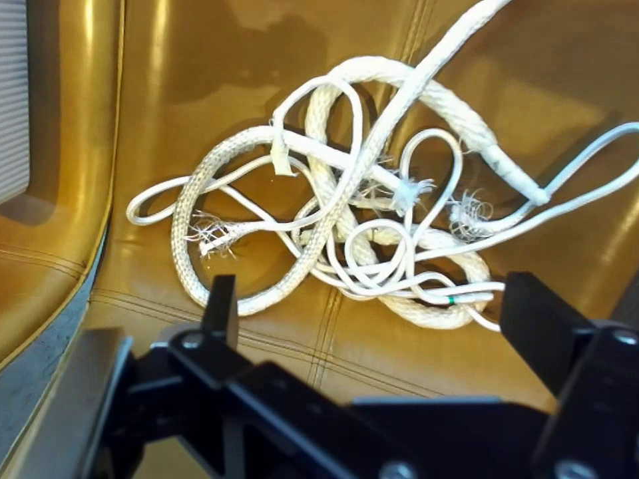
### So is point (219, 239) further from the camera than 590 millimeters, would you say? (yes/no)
No.

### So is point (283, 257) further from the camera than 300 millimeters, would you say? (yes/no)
Yes.

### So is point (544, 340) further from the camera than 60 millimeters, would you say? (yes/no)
Yes.

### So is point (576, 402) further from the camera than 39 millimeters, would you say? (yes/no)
Yes.

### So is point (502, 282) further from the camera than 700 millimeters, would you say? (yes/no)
No.

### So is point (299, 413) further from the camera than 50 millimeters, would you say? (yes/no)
Yes.

